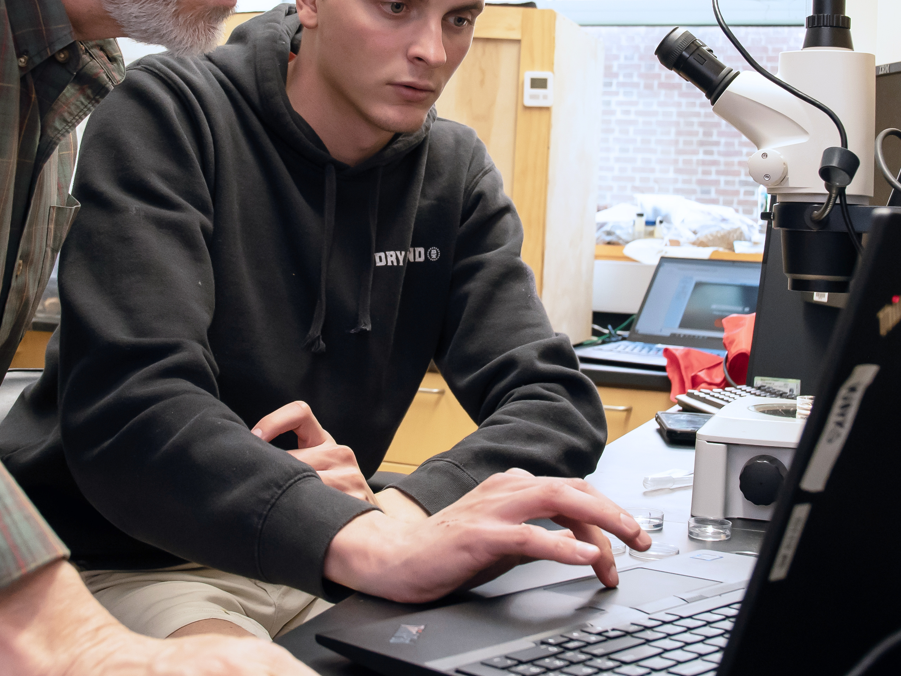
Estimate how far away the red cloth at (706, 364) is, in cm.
210.0
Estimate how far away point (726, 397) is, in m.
1.73
